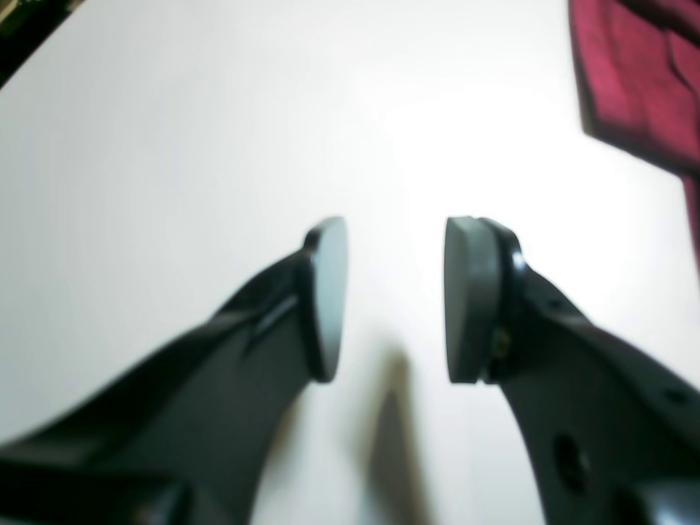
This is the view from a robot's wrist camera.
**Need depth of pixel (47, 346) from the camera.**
That's 180mm.

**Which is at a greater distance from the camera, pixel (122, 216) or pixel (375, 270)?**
Pixel (122, 216) is further away.

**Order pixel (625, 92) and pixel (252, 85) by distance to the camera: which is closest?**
That's pixel (625, 92).

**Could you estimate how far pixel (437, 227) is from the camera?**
Estimated at 170mm.

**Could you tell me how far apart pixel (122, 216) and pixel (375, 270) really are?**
Around 122mm, point to point.

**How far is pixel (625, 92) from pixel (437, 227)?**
I'd say 114mm.

